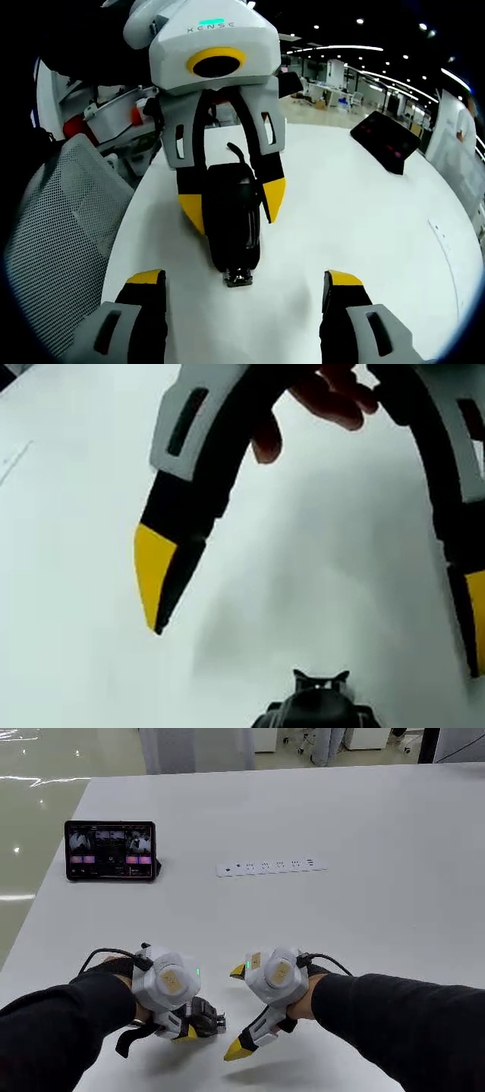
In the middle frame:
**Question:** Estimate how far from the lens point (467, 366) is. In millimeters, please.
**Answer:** About 84 mm

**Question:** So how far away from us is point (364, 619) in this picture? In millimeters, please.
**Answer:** About 171 mm

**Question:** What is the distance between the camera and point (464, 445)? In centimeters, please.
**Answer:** About 9 cm

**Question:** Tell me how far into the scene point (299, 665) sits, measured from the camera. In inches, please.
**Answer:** About 6 in

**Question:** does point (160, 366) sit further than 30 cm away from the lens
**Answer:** Yes

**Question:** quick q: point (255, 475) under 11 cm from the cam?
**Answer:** No

